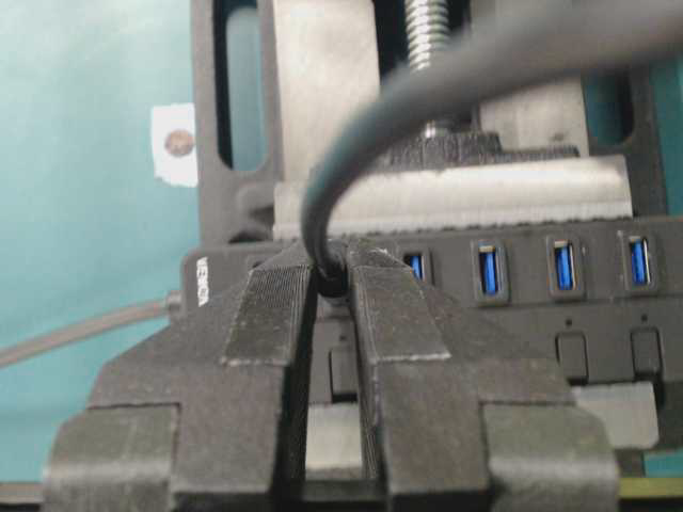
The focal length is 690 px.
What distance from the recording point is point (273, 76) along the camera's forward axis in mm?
238

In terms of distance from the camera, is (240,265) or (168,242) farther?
(168,242)

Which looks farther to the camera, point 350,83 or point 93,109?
point 93,109

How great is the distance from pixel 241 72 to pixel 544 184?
0.398 ft

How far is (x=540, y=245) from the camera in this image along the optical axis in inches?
7.52

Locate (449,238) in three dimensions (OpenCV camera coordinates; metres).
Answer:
(0.031, -0.007, 0.191)

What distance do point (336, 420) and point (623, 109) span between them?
155 millimetres

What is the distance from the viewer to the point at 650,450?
0.23 metres

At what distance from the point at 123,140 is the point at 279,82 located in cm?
6.6

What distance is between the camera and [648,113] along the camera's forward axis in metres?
0.24

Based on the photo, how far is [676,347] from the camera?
188mm

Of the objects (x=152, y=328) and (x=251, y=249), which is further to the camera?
(x=152, y=328)

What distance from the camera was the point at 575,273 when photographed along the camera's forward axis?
19.0cm

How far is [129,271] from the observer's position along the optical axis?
9.70 inches

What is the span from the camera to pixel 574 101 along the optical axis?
222 millimetres

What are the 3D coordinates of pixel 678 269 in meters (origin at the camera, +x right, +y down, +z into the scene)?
(0.094, 0.001, 0.190)

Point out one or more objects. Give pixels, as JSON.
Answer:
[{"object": "USB", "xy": [330, 281]}]

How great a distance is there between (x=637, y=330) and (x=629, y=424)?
25 millimetres
